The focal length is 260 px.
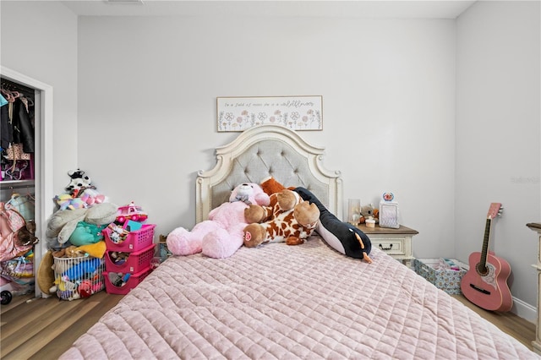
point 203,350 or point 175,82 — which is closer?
point 203,350

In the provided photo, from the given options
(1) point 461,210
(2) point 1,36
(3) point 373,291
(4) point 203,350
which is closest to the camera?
(4) point 203,350

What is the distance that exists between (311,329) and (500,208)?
2204mm

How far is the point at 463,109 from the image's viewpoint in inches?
98.4

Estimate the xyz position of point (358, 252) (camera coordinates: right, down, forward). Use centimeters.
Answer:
(51, 42, 148)

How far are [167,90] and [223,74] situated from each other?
1.92 ft

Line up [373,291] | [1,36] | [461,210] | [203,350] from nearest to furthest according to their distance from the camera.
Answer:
[203,350], [373,291], [1,36], [461,210]

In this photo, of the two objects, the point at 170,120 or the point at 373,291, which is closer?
the point at 373,291

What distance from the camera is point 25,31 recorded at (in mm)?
2105

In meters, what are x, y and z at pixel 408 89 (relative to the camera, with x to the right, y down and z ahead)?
(1.40, -0.92, 2.60)

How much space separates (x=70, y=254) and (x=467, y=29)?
13.6 ft

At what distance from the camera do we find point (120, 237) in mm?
2289

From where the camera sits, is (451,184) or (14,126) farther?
(451,184)

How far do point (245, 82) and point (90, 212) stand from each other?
189 cm

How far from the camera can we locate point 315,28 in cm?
259

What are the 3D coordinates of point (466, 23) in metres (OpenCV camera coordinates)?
(1.87, -1.50, 2.46)

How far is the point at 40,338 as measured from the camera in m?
1.69

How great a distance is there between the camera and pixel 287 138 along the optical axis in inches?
99.3

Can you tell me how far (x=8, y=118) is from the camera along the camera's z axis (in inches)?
84.2

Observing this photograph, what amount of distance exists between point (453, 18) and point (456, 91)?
2.39ft

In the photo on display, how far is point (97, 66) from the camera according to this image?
2.61 metres

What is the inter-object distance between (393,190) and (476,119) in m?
0.95

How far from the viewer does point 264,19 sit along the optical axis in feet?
8.48
